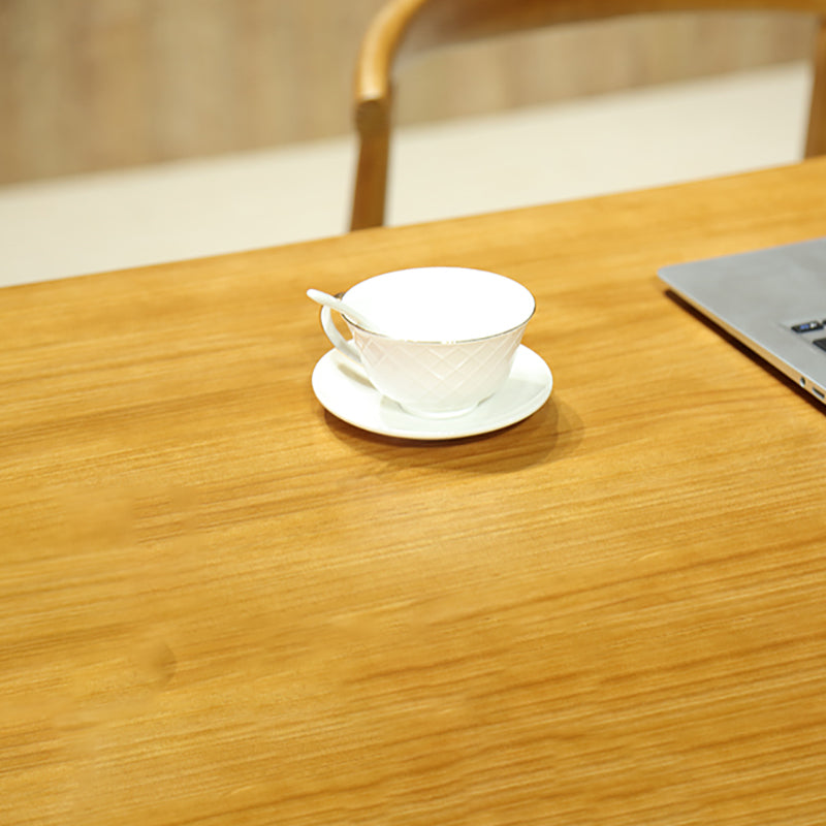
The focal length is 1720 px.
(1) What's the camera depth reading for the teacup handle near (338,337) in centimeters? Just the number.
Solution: 104.9
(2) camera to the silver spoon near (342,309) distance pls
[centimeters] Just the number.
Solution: 100.1
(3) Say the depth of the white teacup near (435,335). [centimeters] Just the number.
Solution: 106.5
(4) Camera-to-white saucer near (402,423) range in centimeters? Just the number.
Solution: 100.9
